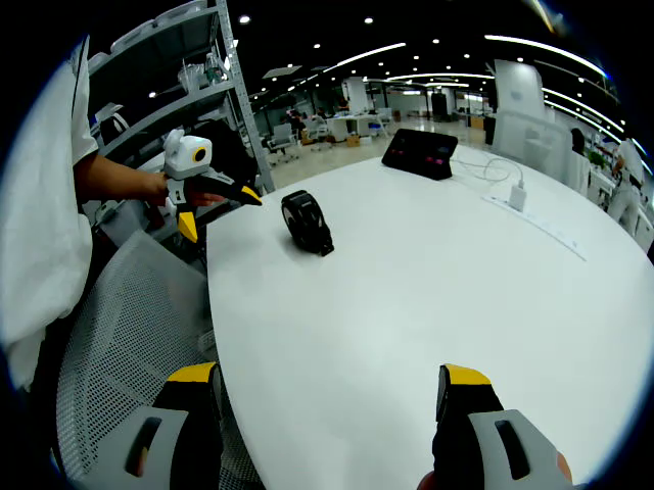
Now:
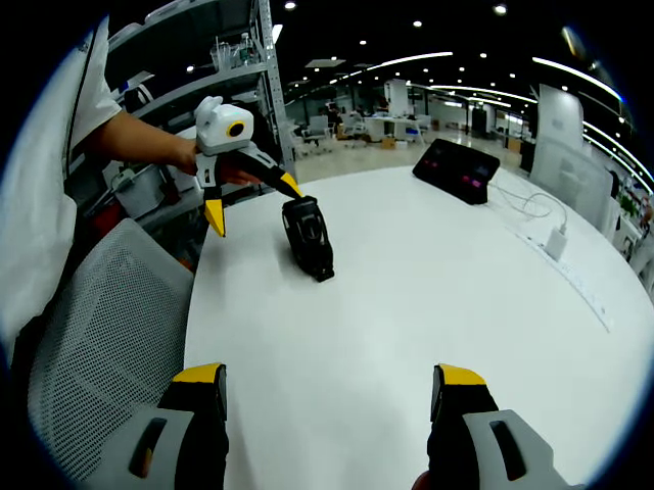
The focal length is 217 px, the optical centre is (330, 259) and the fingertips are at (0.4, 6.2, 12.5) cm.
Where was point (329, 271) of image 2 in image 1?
[330, 246]
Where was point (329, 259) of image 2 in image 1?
[328, 237]
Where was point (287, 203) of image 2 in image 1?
[285, 197]
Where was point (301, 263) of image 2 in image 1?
[304, 245]
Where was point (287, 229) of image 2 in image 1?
[288, 219]
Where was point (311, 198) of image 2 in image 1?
[303, 191]
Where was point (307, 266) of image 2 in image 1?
[309, 247]
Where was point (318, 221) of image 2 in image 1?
[315, 206]
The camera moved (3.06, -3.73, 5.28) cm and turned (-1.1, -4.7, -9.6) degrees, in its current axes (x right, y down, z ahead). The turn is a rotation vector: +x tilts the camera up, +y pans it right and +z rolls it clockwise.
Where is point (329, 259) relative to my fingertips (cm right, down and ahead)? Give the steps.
In image 1: (328, 237)
Lens distortion: small
Corrected for the turn = (328, 237) rotated by (1.1, 4.7, 9.6) degrees = (350, 234)
Parallax in y = 234 − 259 = -25 px
Pixels from centre = 234 − 259 = -25 px
Depth = (focal length × move down − pixels from centre × move ahead) ÷ parallax = (217 × (-3.73) − (-25) × 5.28) ÷ (-25) = (-809.41 − (-132)) ÷ (-25) = -677.41 ÷ (-25) = 27.1 cm
Right of the camera = (x − centre x) × depth ÷ focal length = (329 − 330) × 27.1 ÷ 217 = -0.1 cm
Down from the camera = (y − centre y) × depth ÷ focal length = (259 − 259) × 27.1 ÷ 217 = 0.0 cm
From the fingertips = (right, down, depth) − fingertips = (-0.1, 0.0, 27.1) − (0.4, 6.2, 12.5) = (-0.5, -6.2, 14.6) cm
Would the fingertips close on that exact spot? no
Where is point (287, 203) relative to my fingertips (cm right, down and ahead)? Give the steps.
In image 1: (285, 197)
Lens distortion: small
Corrected for the turn = (285, 197) rotated by (1.1, 4.7, 9.6) degrees = (314, 188)
Parallax in x = 314 − 287 = 27 px
Pixels from centre = 314 − 330 = -16 px
Depth = (focal length × move right − pixels from centre × move ahead) ÷ parallax = (217 × 3.06 − (-16) × 5.28) ÷ 27 = (664.02 − (-84.48)) ÷ 27 = 748.5 ÷ 27 = 27.7 cm
Right of the camera ≈ -5.6 cm
Down from the camera ≈ -7.4 cm
From the fingertips = (right, down, depth) − fingertips = (-5.6, -7.4, 27.7) − (0.4, 6.2, 12.5) = (-6.0, -13.6, 15.2) cm
Would the fingertips close on that exact spot? no
